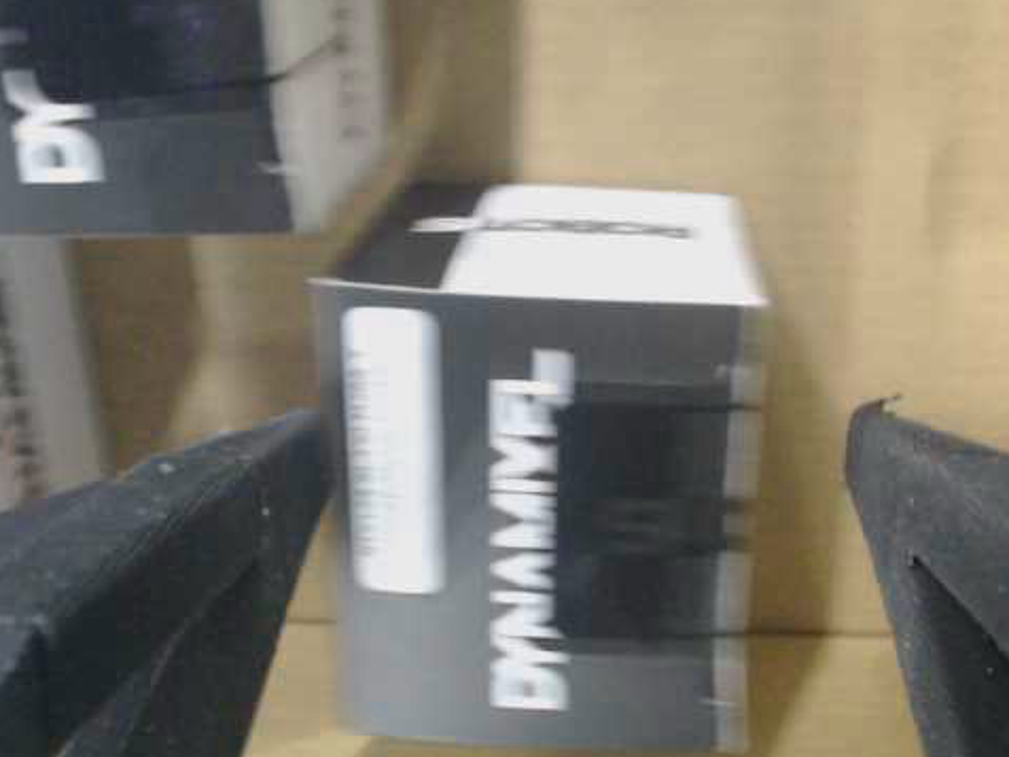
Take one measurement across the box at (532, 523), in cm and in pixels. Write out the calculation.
Actual span ≈ 7.6 cm
Opposite edges: (526, 747), (542, 188)
Apparent span = √((542 - 526)² + (747 - 188)²) = 559 px
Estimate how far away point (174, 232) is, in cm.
14.7
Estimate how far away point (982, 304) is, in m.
0.198
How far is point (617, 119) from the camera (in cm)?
19.2
